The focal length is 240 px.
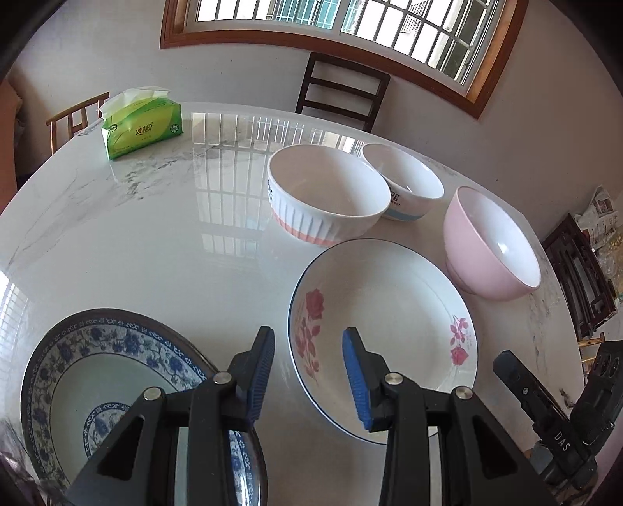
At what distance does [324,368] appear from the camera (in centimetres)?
16.4

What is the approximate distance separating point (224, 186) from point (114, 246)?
14.1 centimetres

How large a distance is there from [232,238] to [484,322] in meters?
0.30

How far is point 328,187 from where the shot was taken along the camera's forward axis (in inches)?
10.00

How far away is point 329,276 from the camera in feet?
0.61

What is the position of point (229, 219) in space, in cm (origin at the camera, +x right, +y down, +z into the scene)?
(-7.7, -4.9, 22.6)

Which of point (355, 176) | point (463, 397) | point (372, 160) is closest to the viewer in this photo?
point (463, 397)

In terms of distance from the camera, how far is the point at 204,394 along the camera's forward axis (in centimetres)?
6.6

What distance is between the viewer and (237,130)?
0.34 m

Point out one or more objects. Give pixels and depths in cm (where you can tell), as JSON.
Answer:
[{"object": "barred window", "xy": [350, 19]}, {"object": "glossy marble table", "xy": [155, 241], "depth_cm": 19.1}, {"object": "blue-patterned plate", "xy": [97, 373]}]

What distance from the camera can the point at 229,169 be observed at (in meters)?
0.27

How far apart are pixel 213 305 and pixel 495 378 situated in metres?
0.30

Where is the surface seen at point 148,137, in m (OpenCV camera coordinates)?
(-0.244, -0.202, 0.265)

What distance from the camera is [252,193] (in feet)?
0.84

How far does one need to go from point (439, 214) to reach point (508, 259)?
5.32 inches

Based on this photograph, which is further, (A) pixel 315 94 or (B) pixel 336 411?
(A) pixel 315 94

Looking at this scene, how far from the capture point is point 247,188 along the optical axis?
0.846 ft

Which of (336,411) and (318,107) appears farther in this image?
(318,107)
